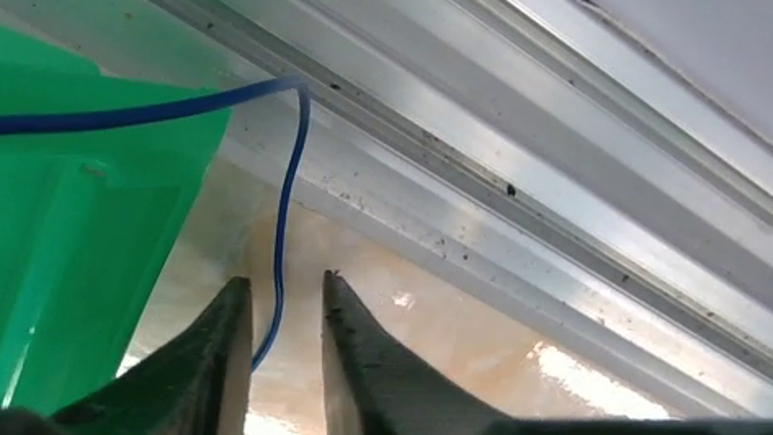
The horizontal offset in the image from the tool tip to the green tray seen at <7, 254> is 6.2 centimetres left.
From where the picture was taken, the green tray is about 14.2 centimetres away.
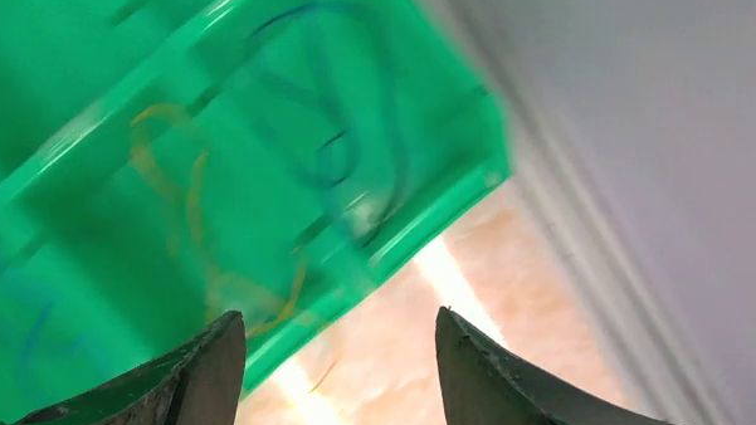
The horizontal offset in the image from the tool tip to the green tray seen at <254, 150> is 4.8 centimetres left.
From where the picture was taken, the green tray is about 26.1 centimetres away.
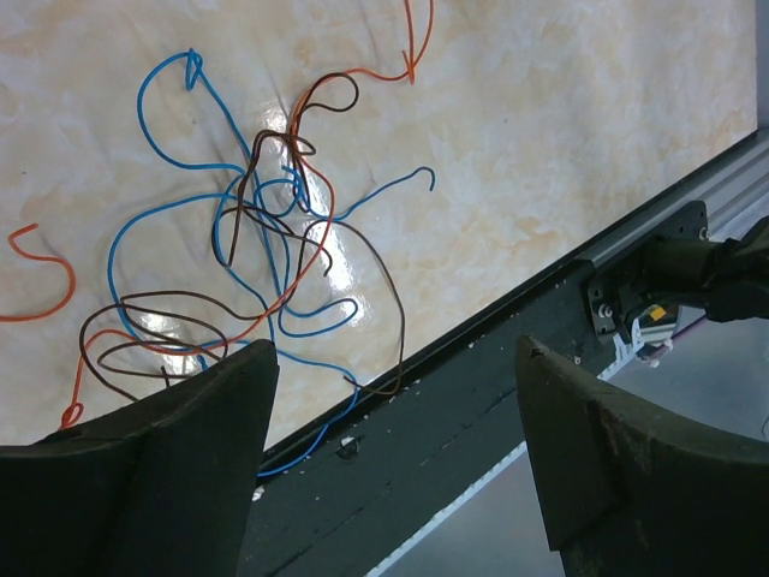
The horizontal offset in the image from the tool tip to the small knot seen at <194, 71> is 10.3 centimetres left.
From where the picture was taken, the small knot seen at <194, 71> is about 23.7 centimetres away.
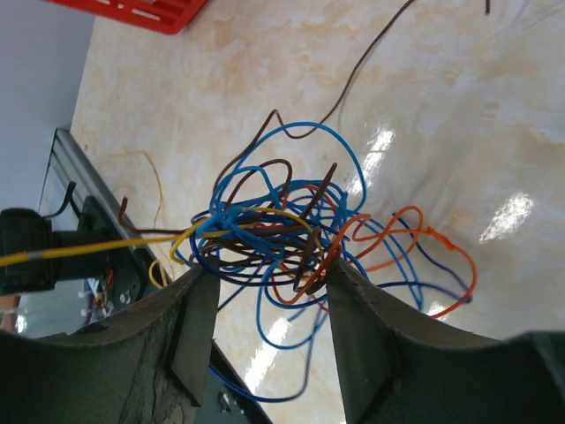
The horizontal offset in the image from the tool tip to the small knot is 9.0 centimetres right.
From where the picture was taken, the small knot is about 19.0 centimetres away.
